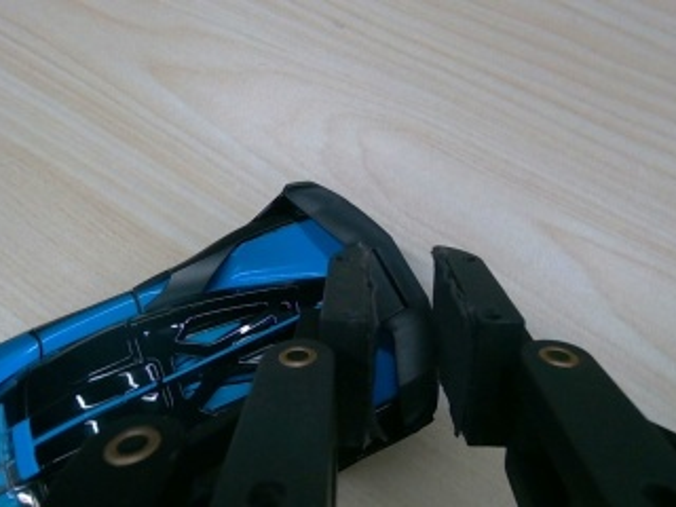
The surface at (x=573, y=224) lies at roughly fifteen centimetres from the camera.
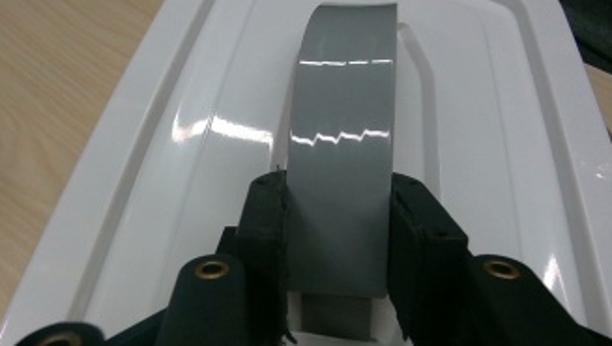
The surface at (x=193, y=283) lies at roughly seven centimetres from the camera.
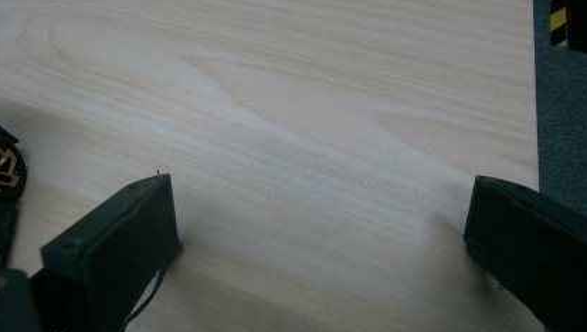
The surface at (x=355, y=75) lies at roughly thirteen centimetres from the camera.
